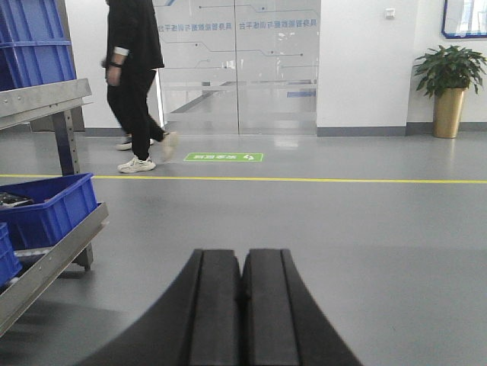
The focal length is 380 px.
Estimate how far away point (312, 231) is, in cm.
209.5
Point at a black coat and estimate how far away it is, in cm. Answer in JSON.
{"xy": [132, 24], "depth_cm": 269.8}
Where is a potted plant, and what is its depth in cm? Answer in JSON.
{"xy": [450, 69], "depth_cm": 364.2}
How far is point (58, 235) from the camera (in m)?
1.384
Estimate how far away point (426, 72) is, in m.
3.908
